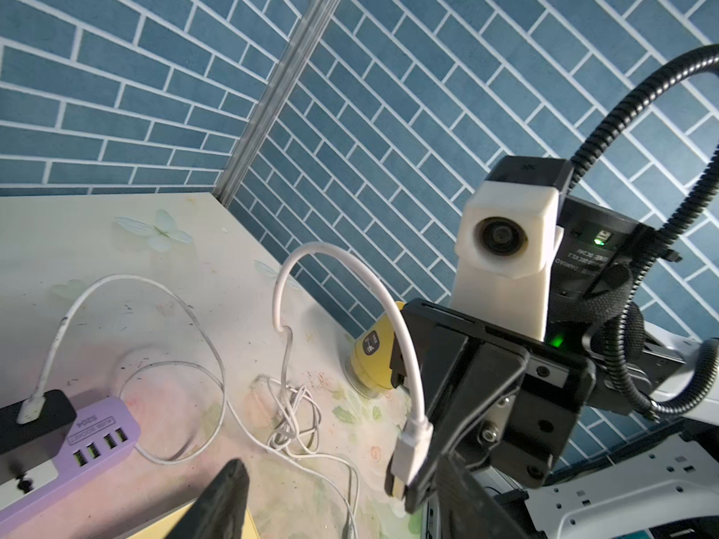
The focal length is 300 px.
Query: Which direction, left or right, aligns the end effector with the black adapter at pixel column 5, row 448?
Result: left
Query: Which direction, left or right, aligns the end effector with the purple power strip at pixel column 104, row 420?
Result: left
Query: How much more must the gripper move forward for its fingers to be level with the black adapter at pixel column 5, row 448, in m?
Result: 0.062 meters
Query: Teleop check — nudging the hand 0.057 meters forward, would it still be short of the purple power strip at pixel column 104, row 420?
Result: yes
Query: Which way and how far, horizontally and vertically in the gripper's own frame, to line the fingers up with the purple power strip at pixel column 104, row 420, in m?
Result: left: 0.210 meters; down: 0.130 meters
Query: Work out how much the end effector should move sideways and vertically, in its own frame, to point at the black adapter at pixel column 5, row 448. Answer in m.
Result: left: 0.208 meters; down: 0.078 meters
